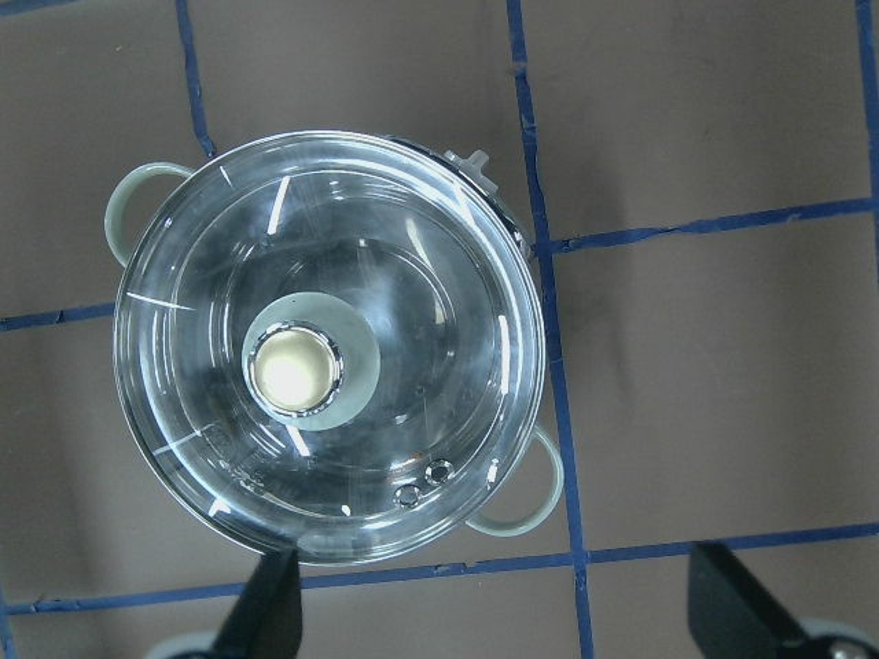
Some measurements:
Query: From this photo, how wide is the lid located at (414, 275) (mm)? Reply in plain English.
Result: The lid located at (414, 275) measures 242 millimetres across.
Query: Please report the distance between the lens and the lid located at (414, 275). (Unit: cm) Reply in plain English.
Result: The z-distance from the camera to the lid located at (414, 275) is 37 centimetres.
